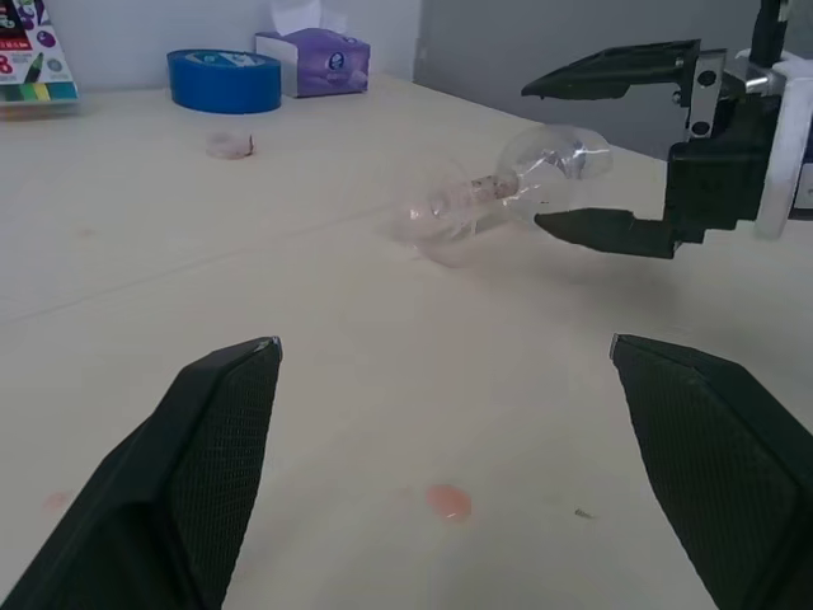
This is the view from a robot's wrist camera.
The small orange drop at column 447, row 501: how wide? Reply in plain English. I'd estimate 0.016 metres.
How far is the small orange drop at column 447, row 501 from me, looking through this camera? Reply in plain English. Estimated at 0.172 metres.
